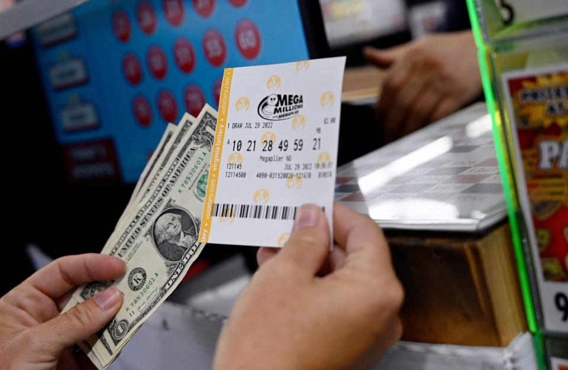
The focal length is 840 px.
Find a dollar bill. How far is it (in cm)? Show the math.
Location: (156, 242)
Edge pixels: (97, 366), (215, 112)
Apparent span = sqrt((215 - 97)^2 + (366 - 112)^2) = 280 px
Physical span ≈ 15.7 cm
Depth = focal length * physical span / apparent span = 840 * 15.7 / 280 = 47.1 cm
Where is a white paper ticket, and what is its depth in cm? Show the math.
Location: (272, 151)
Edge pixels: (236, 243), (307, 60)
Apparent span = sqrt((307 - 236)^2 + (243 - 60)^2) = 196 px
Physical span ≈ 9.8 cm
Depth = focal length * physical span / apparent span = 840 * 9.8 / 196 = 42.0 cm
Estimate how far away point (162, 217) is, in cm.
47.7
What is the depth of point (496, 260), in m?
0.382
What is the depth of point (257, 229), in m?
0.413
